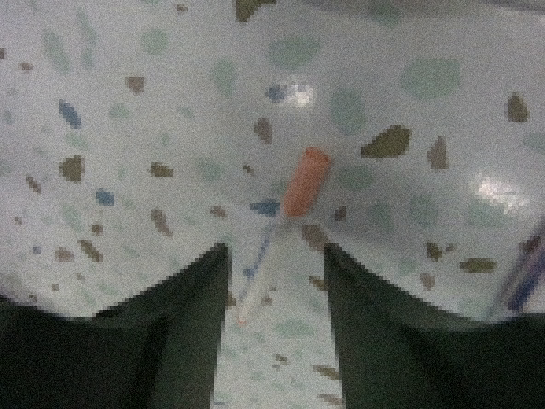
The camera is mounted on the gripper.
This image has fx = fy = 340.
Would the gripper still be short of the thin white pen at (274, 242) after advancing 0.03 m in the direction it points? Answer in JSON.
{"estimate": false}

